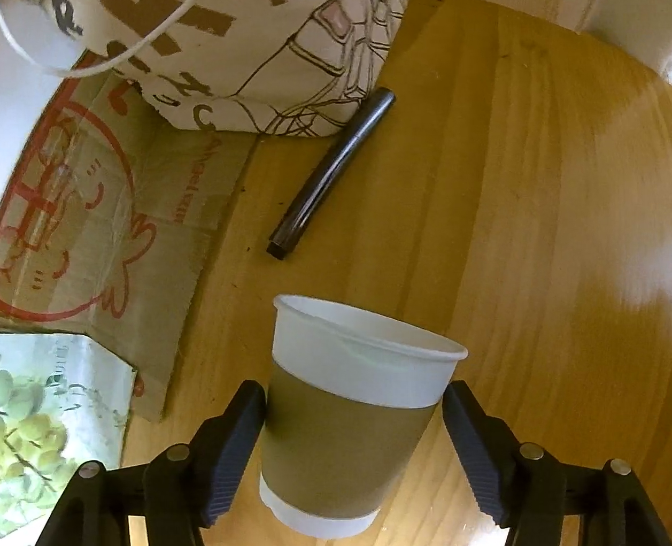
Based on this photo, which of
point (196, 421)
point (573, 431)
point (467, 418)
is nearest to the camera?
point (467, 418)

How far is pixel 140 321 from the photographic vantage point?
0.567 ft

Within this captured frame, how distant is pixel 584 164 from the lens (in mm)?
145

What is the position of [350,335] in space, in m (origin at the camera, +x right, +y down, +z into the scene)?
(0.004, 0.016, 0.083)

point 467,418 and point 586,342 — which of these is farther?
point 586,342

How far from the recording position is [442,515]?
4.94 inches

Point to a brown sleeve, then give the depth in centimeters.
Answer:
(349, 415), 8.5 centimeters

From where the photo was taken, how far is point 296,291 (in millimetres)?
161

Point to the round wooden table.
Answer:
(590,266)

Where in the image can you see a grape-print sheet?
(33, 426)

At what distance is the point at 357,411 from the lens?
0.084 m

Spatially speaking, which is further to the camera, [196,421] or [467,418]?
[196,421]

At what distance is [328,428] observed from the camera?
0.284 feet

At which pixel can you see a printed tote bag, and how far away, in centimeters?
(252, 35), 9.8 centimeters

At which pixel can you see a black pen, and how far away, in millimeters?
(332, 174), 160 millimeters

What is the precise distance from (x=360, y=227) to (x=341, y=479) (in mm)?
113

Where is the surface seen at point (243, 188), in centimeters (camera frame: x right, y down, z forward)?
(-5.2, -4.8, 17.8)

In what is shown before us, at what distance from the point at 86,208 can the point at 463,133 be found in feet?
0.738

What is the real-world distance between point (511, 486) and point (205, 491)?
7.4 cm

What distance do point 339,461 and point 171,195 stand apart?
17.8 centimetres

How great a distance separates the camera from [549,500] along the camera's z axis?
48 millimetres

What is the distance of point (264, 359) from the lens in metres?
0.157
